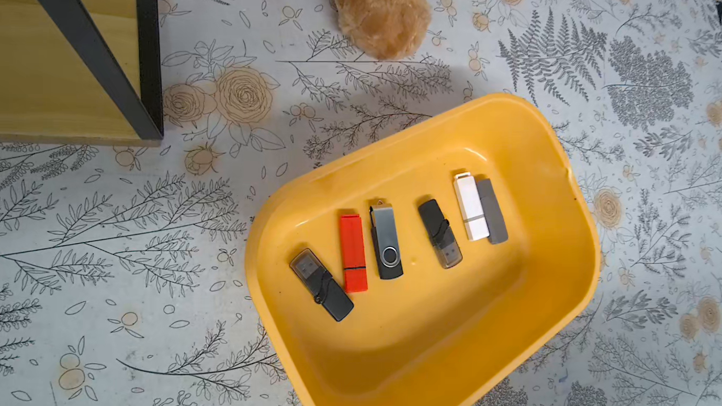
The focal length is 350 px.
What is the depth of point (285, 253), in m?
0.259
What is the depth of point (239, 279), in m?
0.249
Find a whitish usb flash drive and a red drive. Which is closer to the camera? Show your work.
Whitish usb flash drive: pixel (467, 193), depth ≈ 30.7 cm
Red drive: pixel (352, 239), depth ≈ 27.1 cm
Comparison: 27.1 < 30.7
Answer: red drive
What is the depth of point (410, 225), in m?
0.295
